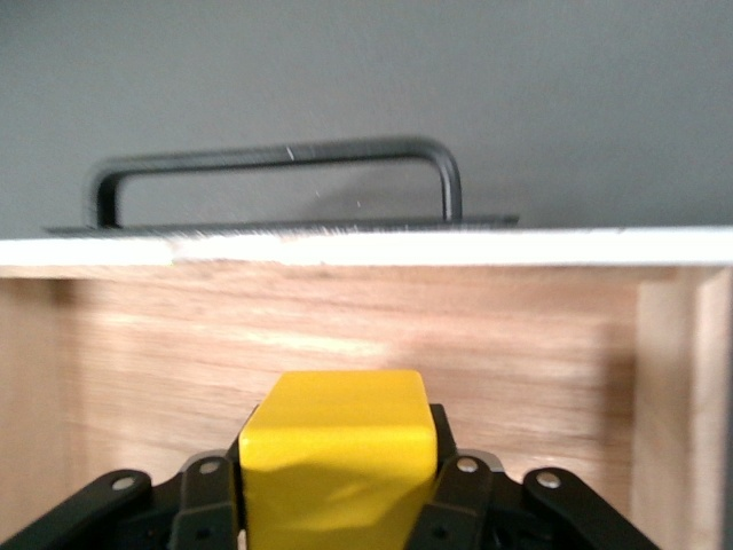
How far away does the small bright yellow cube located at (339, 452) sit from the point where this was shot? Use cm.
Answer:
Somewhere near 11.4 cm.
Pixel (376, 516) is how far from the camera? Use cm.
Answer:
Close to 11.5 cm.
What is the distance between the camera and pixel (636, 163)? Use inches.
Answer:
I'd estimate 10.8 in.
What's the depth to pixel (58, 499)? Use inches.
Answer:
Around 9.6 in.
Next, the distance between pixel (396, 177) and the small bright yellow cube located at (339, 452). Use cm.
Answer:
roughly 22.2 cm
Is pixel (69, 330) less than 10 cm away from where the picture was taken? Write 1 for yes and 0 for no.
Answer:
0
